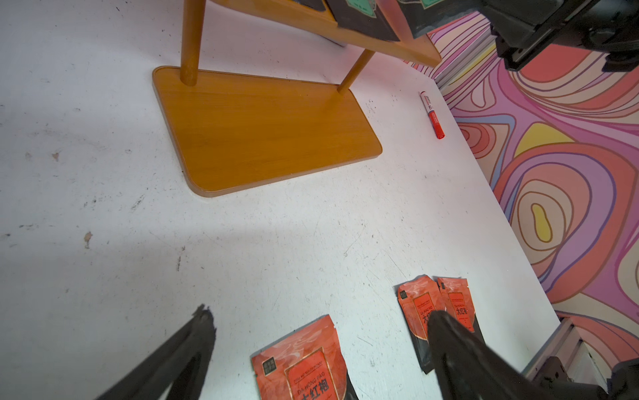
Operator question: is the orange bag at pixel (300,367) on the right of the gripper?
nope
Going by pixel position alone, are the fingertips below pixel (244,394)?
Nope.
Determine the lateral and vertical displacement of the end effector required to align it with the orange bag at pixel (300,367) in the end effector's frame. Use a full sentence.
To line the gripper up with the orange bag at pixel (300,367) in its own frame, it should move 0.7 in left and 4.4 in down.
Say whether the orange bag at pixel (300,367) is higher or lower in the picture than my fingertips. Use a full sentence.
In the picture, the orange bag at pixel (300,367) appears lower than the fingertips.
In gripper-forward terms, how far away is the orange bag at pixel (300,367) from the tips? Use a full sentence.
The forward offset of the orange bag at pixel (300,367) from the gripper's fingertips along the gripper's pointing direction is 1.6 in.
